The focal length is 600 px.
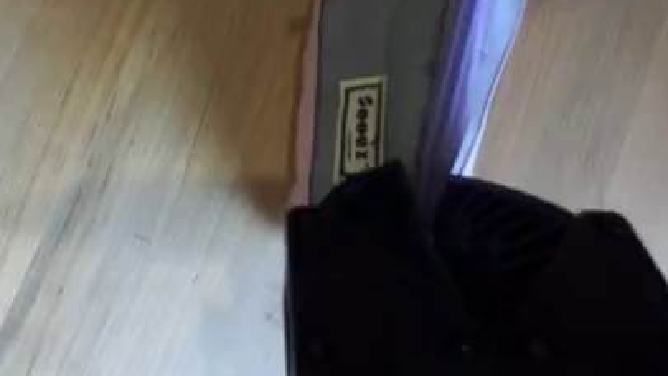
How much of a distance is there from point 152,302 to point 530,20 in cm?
21.9

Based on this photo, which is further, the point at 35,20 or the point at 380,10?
the point at 35,20

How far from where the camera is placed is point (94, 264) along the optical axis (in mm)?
254

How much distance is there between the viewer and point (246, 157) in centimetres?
26.8

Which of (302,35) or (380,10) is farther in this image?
(302,35)

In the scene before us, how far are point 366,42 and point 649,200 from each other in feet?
0.55

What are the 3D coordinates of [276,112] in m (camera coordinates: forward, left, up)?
(0.271, 0.027, 0.034)

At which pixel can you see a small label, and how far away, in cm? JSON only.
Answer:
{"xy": [362, 126], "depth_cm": 21.4}

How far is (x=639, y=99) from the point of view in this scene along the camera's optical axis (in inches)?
11.84

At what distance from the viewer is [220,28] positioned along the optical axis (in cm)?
26.9

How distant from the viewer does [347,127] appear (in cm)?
21.9

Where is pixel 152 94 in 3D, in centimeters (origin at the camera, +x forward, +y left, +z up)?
(26.2, 8.2, 4.2)

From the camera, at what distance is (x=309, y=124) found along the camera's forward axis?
0.762 ft

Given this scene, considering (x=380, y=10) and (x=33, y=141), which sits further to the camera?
(x=33, y=141)

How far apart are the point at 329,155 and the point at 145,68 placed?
3.98 inches

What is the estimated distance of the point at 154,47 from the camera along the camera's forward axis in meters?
0.26

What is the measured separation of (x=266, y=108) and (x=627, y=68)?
6.87 inches

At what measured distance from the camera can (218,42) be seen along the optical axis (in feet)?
0.88
